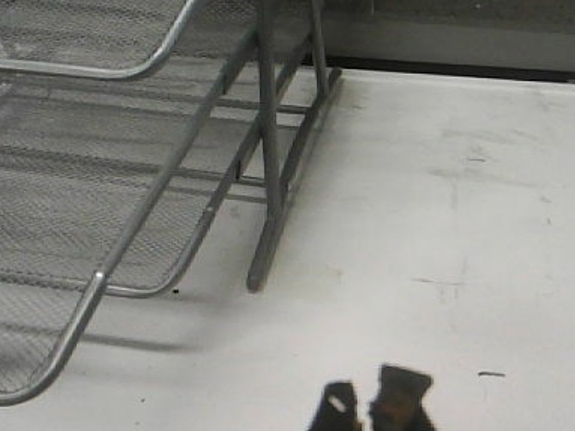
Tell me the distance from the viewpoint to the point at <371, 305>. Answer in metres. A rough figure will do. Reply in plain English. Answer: In this image, the depth of the point at <371, 305> is roughly 0.45m.
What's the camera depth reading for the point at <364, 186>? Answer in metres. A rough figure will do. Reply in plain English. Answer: Along the camera's viewing axis, the point at <364, 186> is 0.55m out.
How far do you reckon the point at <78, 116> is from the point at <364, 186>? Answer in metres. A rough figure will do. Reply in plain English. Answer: A straight line from the point at <78, 116> to the point at <364, 186> would be 0.24m long.
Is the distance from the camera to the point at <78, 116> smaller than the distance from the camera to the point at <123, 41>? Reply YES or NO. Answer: NO
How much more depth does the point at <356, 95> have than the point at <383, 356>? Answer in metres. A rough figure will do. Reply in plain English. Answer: Relative to the point at <383, 356>, the point at <356, 95> is further back by 0.23m.
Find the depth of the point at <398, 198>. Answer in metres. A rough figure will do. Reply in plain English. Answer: The distance from the camera to the point at <398, 198> comes out to 0.53m.
